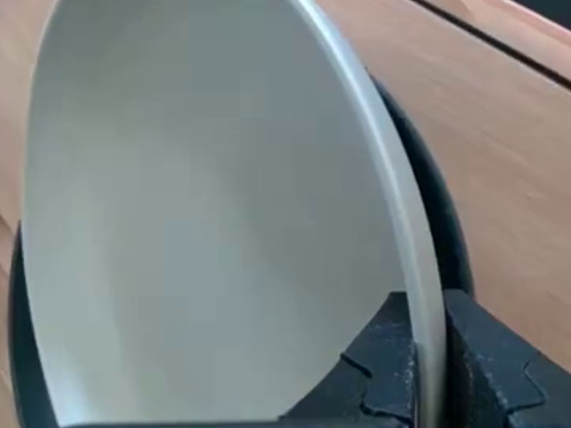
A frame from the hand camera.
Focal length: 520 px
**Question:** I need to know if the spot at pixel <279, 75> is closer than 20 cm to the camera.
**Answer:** yes

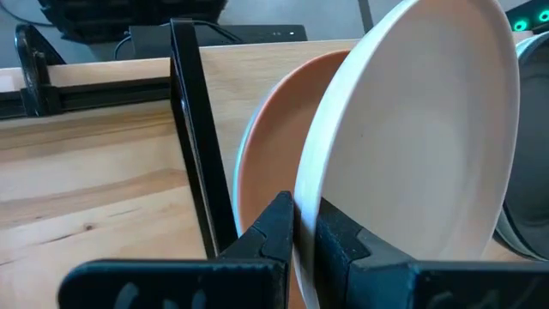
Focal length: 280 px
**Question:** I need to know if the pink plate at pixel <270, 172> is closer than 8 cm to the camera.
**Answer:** no

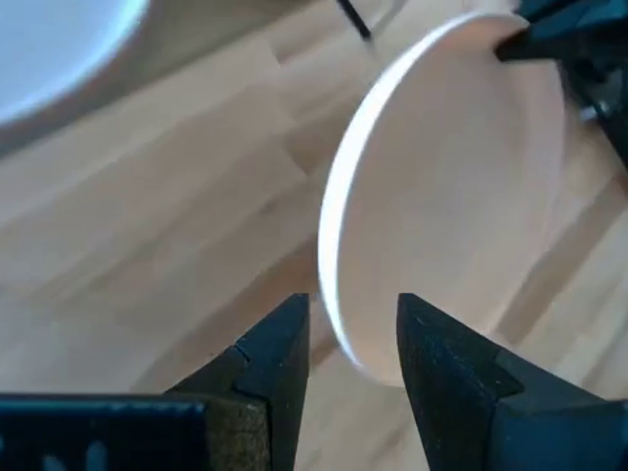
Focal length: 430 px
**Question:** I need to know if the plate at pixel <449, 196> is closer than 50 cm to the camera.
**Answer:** yes

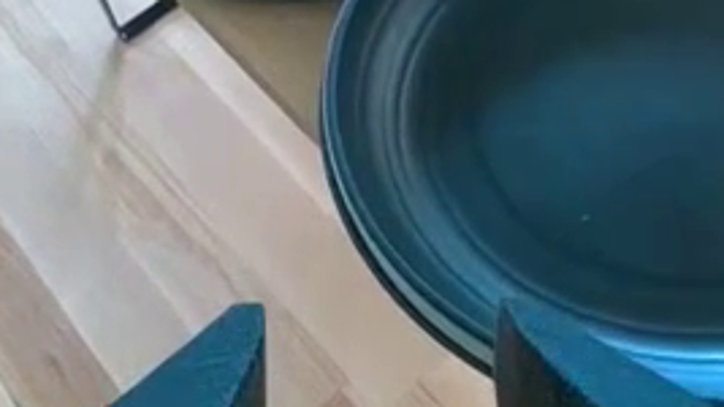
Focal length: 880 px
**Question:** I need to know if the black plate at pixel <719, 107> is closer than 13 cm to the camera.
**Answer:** no

